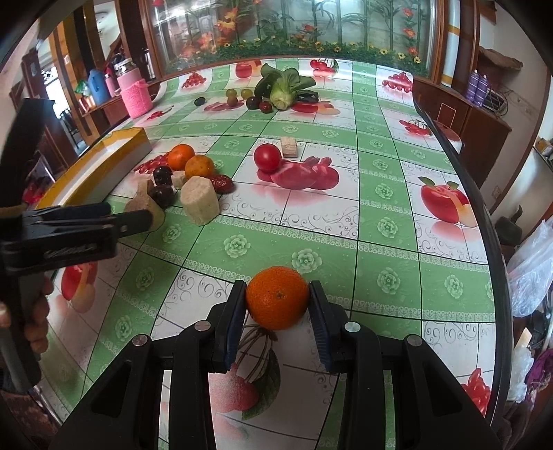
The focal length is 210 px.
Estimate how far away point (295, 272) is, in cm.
10.6
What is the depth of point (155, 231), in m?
0.186
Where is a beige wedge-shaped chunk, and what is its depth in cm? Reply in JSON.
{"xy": [198, 197], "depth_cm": 16.4}
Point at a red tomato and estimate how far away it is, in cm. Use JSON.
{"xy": [268, 156], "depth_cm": 20.5}
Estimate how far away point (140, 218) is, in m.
0.145
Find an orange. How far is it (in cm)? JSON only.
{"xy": [277, 294], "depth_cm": 9.4}
